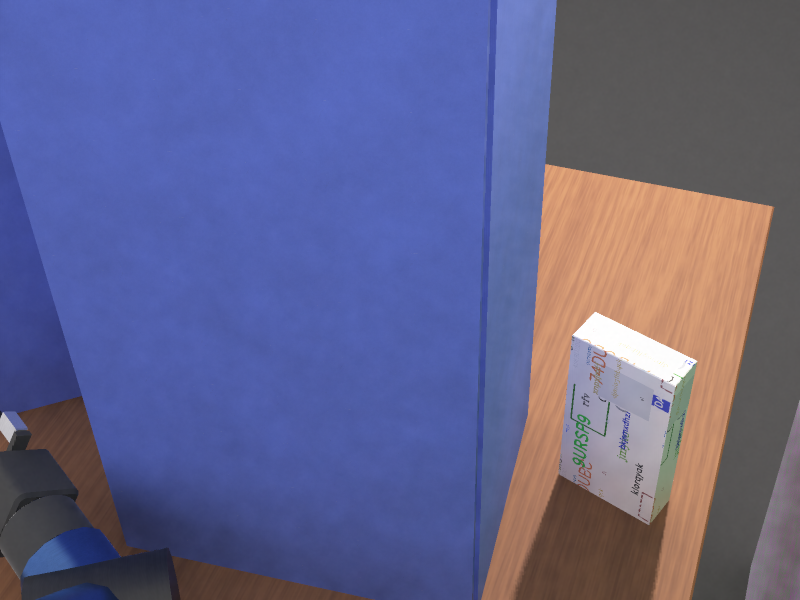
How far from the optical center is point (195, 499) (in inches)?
38.40

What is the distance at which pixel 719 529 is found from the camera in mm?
1875

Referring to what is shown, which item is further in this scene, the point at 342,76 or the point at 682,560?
the point at 682,560

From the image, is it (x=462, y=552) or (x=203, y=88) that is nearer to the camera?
(x=203, y=88)

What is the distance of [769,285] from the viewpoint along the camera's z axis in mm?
2290

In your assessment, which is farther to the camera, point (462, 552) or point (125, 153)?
point (462, 552)

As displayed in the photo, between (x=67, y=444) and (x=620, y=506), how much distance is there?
52.0 cm

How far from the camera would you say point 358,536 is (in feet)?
3.117

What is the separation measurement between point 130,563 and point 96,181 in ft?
1.001

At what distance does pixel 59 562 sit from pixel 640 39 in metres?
2.386

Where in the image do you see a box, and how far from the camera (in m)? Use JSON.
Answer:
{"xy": [624, 416], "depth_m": 0.993}

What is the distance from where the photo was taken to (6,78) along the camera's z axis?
72.7 centimetres

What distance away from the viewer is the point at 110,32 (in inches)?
26.89

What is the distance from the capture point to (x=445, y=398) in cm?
81.5

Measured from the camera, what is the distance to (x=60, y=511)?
950 millimetres

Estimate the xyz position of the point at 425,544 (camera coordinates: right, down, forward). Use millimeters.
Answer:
(20, 190, 933)

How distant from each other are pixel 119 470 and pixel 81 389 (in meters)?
0.094

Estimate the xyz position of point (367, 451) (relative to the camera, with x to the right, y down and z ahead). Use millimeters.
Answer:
(-24, 111, 875)
